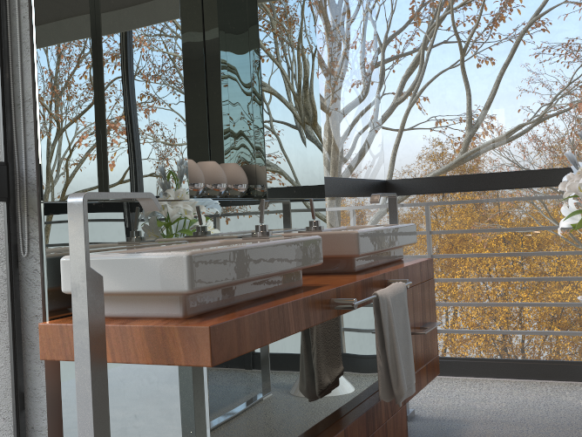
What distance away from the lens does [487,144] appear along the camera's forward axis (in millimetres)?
16123

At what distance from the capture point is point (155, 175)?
7.19ft

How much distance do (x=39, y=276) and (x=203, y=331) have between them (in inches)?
18.9

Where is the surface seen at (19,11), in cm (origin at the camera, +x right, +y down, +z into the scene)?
(-64, -49, 181)

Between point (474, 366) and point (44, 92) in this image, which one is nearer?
point (44, 92)

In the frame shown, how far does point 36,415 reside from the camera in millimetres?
1814

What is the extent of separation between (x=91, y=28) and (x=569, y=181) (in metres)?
2.30

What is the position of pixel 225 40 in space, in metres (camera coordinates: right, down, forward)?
(-0.25, -0.68, 2.91)

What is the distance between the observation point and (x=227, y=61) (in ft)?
9.54

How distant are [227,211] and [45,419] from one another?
1.01 m

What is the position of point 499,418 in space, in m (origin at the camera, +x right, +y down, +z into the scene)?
(0.89, 0.86, 3.37)

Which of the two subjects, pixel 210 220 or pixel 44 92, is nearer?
pixel 44 92

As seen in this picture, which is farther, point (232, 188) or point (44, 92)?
point (232, 188)

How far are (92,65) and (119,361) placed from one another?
2.59 ft

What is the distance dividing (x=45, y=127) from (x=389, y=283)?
1308 millimetres

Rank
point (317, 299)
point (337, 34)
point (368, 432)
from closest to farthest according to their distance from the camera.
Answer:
point (317, 299), point (368, 432), point (337, 34)

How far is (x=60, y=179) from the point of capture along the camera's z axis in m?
1.85

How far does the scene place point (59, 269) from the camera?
1841 mm

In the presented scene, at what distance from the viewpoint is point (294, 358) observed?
2049 millimetres

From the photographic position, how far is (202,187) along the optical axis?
2.52 meters

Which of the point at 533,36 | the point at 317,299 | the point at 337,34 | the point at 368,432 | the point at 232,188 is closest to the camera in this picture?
the point at 317,299

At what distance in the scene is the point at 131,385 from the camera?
5.65 ft

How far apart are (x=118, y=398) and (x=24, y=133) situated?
65 centimetres
